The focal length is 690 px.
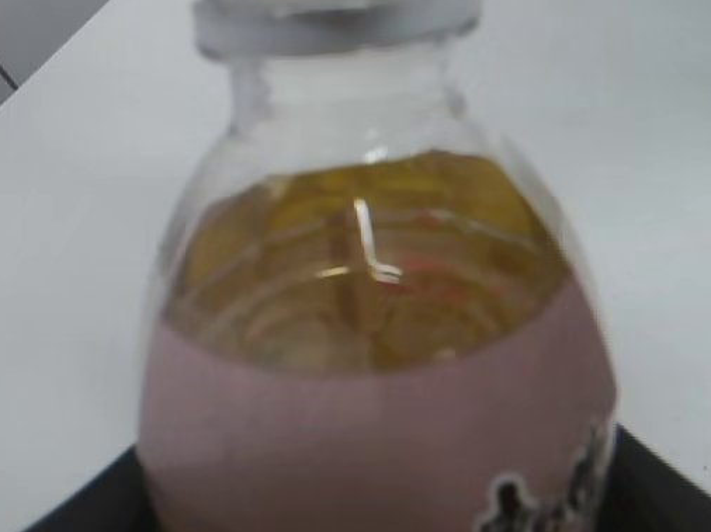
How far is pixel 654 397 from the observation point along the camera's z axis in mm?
229

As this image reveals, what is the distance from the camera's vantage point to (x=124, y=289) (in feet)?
1.067

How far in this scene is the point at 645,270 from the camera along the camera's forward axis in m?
0.258

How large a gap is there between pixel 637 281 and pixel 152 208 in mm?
234

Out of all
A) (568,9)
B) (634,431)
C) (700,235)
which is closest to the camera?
(634,431)

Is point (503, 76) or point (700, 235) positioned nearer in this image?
point (700, 235)

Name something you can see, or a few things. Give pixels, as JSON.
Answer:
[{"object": "pale collar ring", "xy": [339, 25]}]

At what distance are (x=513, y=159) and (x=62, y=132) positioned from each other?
0.904 feet

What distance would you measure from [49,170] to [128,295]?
0.128 metres

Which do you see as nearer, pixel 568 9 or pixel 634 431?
pixel 634 431

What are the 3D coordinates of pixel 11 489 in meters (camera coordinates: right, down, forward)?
(-0.132, 0.086, 0.274)

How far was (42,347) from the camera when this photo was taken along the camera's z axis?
1.038ft

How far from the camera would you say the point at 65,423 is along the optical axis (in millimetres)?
287

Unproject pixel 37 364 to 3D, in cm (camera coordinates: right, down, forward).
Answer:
(-14.0, 4.3, 31.1)

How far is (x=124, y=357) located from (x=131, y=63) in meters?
0.235

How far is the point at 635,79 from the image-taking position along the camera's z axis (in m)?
0.322

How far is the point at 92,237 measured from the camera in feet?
1.165

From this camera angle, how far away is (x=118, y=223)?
14.00 inches
